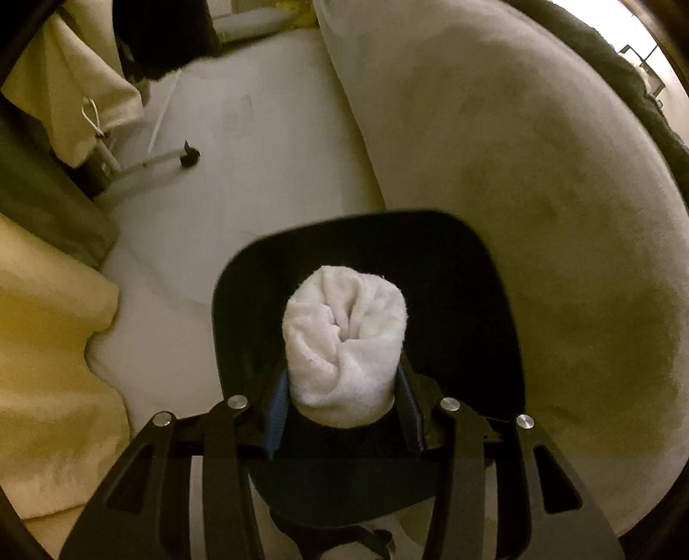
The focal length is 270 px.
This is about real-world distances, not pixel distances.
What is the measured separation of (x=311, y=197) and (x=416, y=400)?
0.480m

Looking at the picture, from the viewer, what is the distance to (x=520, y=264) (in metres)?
0.166

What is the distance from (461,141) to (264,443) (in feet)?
0.860

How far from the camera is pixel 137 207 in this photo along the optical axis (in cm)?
45.8

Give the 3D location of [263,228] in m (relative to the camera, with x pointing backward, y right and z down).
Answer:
(-0.476, -0.148, -0.107)

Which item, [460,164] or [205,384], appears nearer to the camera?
[460,164]

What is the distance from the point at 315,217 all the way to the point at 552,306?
1.402 feet

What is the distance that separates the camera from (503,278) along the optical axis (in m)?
0.186

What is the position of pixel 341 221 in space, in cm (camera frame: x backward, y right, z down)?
(-18.8, -0.1, -4.6)

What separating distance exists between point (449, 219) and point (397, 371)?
0.148 m

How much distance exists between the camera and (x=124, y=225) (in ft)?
1.455

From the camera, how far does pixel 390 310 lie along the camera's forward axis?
0.110m

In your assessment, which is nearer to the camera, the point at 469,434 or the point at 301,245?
the point at 469,434

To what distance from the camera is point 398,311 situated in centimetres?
11.0

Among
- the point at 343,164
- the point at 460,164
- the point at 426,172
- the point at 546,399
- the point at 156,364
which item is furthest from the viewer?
the point at 343,164

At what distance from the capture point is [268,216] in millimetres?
483

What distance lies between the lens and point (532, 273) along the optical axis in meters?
0.156

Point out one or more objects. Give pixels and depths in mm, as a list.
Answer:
- bin (495, 301): 196 mm
